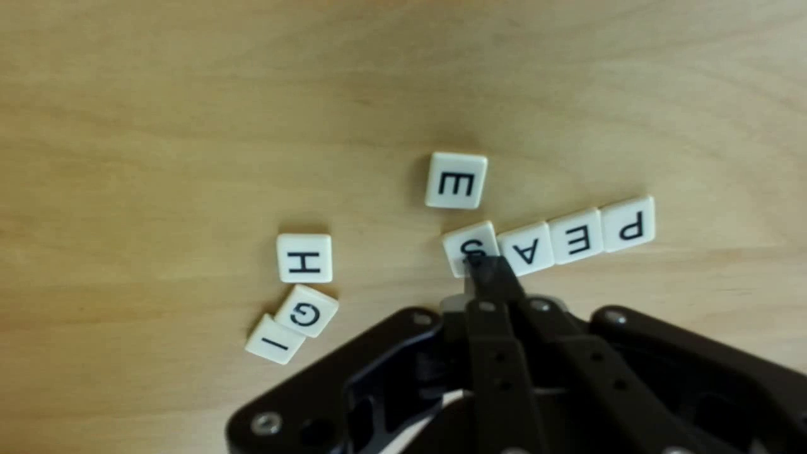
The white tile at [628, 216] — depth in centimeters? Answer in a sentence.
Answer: The depth is 16.6 centimetres.
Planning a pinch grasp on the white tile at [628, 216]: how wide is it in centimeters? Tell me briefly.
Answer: Around 1.9 centimetres, I'd say.
